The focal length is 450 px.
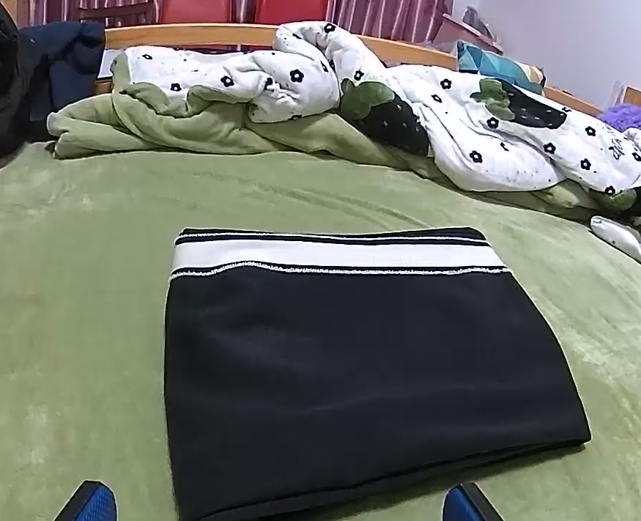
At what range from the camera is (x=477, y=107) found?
2.968 feet

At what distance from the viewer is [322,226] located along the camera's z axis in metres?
0.61

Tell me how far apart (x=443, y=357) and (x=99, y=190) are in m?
0.57

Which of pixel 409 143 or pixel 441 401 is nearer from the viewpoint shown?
pixel 441 401

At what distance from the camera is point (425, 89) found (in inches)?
36.45

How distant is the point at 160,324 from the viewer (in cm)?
38.3

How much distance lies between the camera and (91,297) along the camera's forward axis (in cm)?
40.7

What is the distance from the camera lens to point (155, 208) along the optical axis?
0.60 meters

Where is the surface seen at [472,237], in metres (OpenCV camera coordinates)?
(0.161, -0.030, 0.464)

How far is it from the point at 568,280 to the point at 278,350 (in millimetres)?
505

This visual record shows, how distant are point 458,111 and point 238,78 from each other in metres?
0.45

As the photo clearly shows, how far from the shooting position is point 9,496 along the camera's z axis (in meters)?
0.20

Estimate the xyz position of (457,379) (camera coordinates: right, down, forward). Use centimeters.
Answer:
(10.5, 8.6, 32.3)

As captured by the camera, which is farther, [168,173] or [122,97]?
[122,97]

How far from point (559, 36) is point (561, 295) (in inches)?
72.73

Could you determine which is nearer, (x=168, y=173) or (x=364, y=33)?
(x=168, y=173)

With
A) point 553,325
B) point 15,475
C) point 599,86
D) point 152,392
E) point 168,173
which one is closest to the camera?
point 15,475

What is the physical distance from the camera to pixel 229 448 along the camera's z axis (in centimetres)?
24.0

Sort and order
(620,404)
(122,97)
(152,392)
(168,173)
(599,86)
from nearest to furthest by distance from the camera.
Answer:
(152,392)
(620,404)
(168,173)
(122,97)
(599,86)

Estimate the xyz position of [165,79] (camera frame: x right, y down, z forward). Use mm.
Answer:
(-302, -389, 846)

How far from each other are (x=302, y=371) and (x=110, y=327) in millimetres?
185

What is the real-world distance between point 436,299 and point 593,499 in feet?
0.73

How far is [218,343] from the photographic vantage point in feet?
1.06
